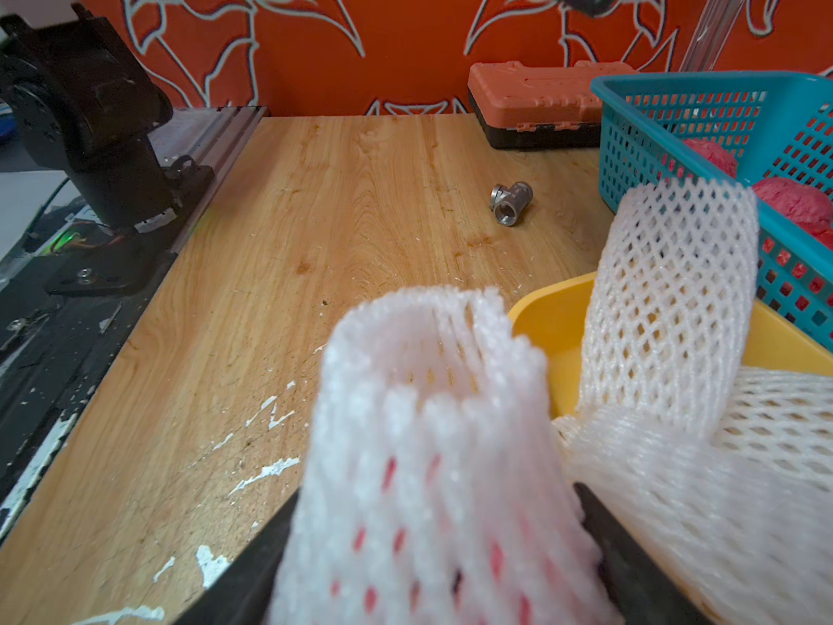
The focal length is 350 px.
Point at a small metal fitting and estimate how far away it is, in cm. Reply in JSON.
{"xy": [507, 200], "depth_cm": 35.4}
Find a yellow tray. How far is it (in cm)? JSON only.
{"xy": [548, 313], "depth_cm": 21.7}
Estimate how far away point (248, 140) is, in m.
0.488
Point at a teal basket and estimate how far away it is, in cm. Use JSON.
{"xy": [805, 128], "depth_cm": 37.8}
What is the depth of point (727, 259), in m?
0.173
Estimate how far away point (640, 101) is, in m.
0.375
